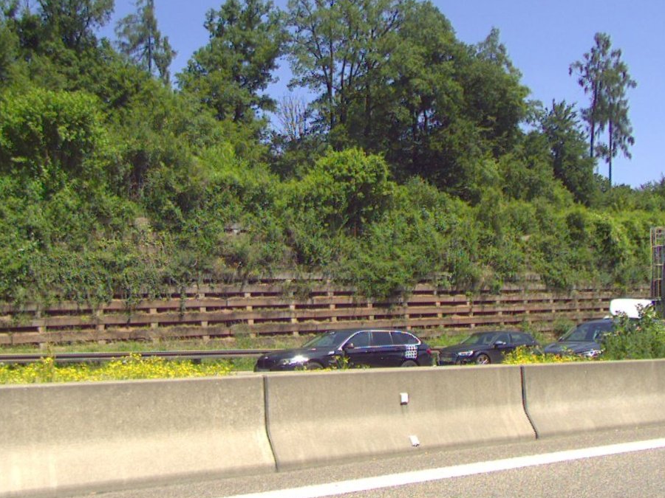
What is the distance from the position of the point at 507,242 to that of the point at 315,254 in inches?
574

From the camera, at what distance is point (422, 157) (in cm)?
7409

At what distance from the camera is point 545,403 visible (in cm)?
893

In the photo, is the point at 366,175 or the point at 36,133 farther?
the point at 366,175

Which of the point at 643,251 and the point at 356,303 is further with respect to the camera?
the point at 643,251

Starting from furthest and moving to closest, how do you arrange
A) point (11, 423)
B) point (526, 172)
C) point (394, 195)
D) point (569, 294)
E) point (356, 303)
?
1. point (526, 172)
2. point (569, 294)
3. point (394, 195)
4. point (356, 303)
5. point (11, 423)

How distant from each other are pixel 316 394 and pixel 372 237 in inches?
1264

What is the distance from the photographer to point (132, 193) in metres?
31.9

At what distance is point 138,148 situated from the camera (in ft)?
104

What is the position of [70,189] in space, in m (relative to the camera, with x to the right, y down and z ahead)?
(-10.99, -2.43, 29.60)

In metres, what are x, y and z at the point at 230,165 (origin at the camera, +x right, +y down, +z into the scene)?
(-5.02, -3.92, 35.55)

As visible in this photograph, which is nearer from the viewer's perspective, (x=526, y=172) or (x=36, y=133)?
(x=36, y=133)

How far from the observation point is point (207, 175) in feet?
112

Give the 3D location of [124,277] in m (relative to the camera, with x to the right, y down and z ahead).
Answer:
(-8.74, 1.15, 29.72)

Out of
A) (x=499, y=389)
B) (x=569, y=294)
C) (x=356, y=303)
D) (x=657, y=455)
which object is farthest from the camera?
(x=569, y=294)

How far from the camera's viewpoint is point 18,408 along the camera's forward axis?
17.2 ft

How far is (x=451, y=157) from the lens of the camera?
246ft

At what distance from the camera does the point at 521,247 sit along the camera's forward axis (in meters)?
46.5

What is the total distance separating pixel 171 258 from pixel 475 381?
80.9 feet

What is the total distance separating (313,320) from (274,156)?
36.2m

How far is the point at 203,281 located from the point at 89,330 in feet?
19.2

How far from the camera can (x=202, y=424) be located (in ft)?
20.1

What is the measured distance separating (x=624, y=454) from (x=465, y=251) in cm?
3610
